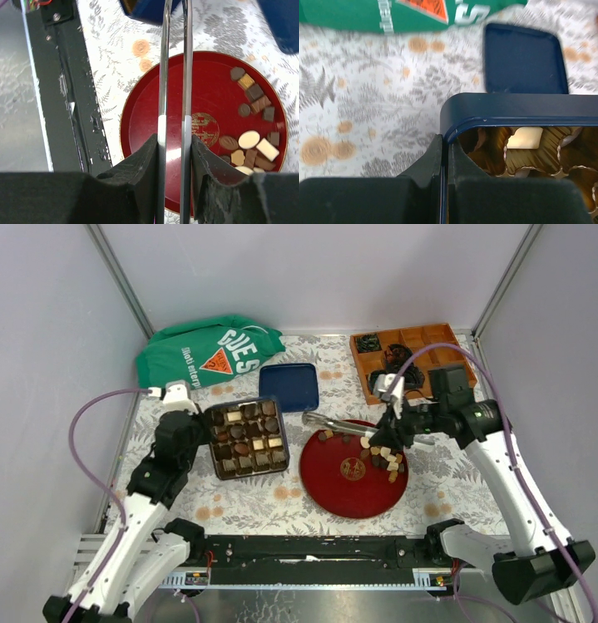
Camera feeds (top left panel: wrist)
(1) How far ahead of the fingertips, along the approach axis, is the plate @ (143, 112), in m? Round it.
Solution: 0.18 m
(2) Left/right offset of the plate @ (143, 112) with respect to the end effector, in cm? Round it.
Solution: left: 6 cm
